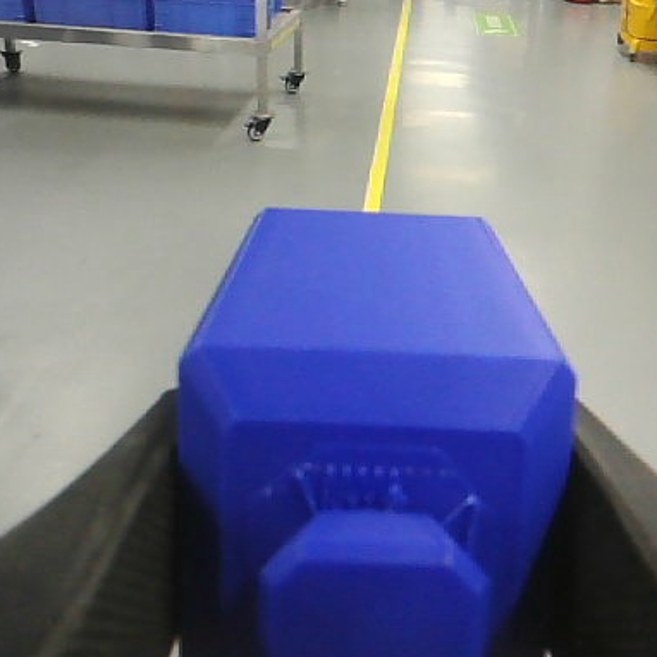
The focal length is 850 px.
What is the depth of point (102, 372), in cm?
188.2
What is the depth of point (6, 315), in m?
2.083
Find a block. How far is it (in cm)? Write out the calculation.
Pixel: (375, 320)
Edges: (178, 445), (573, 445)
Size in the image = 573 − 178 = 395 px
Real size ≈ 4.5 cm
Depth = focal length × real size ÷ size in the image = 850 × 4.5 ÷ 395 = 9.7 cm
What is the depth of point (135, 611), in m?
0.081
